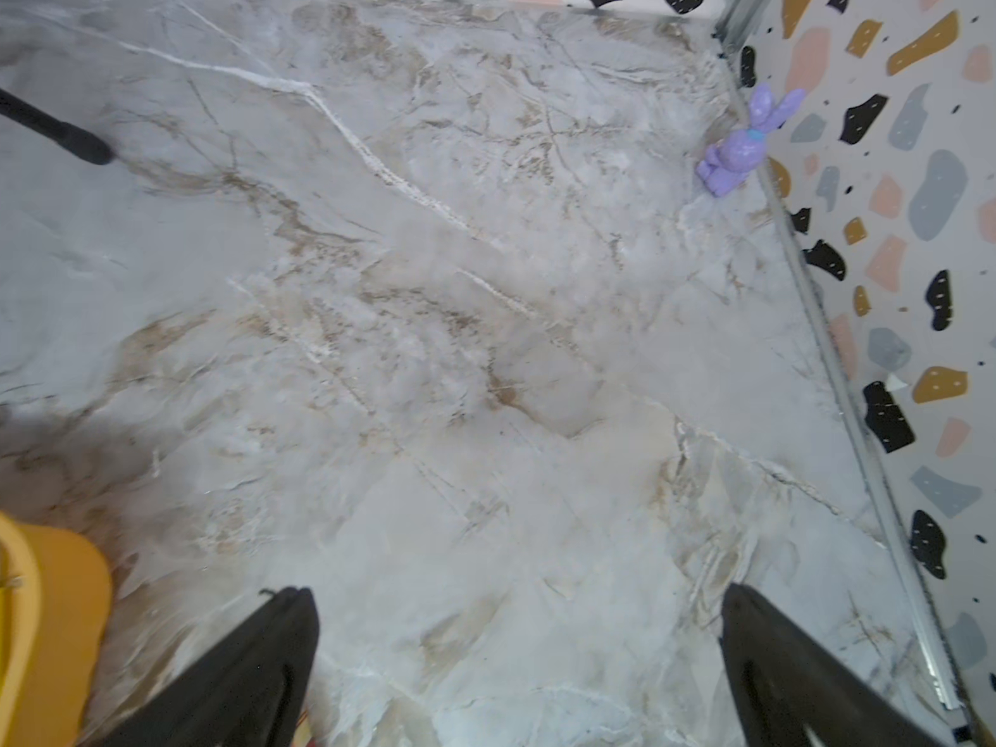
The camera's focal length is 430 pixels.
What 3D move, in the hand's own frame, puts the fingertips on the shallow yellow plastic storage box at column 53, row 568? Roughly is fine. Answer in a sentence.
The gripper should go 20 centimetres left, 7 centimetres down and 6 centimetres forward.
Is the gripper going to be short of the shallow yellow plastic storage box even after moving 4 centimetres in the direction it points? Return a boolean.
true
